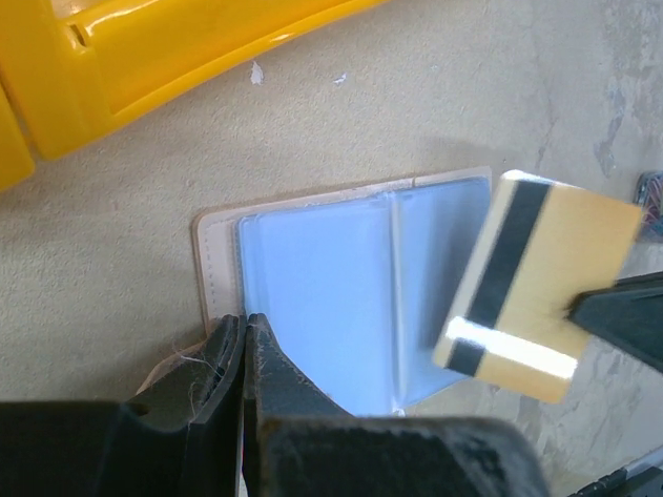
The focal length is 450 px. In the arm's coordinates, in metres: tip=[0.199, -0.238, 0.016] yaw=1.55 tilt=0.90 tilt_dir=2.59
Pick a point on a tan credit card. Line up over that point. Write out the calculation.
Tan credit card: at (558, 233)
Going straight down, the gripper lands at: (233, 320)
Offset right in the picture: about 0.120 m
Offset up in the picture: about 0.029 m
Picture right, in the arm's axes = (cos(yaw), sin(yaw)) = (cos(1.55), sin(1.55)) = (0.021, 1.000)
Picture up, in the arm's axes = (-sin(yaw), cos(yaw)) = (-1.000, 0.021)
Move = offset right * picture right + offset up * picture up = 0.120 * (0.021, 1.000) + 0.029 * (-1.000, 0.021) = (-0.026, 0.121) m
Goal = tip + move = (0.199, -0.238) + (-0.026, 0.121) = (0.173, -0.117) m
Length of the move = sqrt((-0.026)^2 + 0.121^2) = 0.124 m
Lined up to begin with (within 0.02 m)? 0.124 >= 0.02, so no
